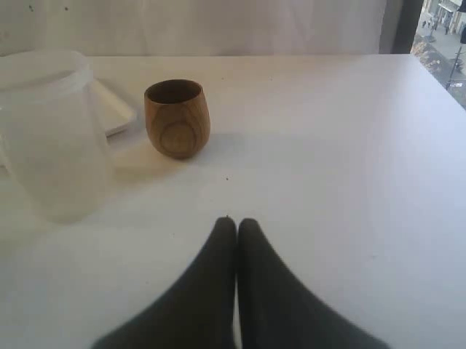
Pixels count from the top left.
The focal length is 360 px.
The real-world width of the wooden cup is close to 8 cm.
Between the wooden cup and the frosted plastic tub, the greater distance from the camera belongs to the wooden cup.
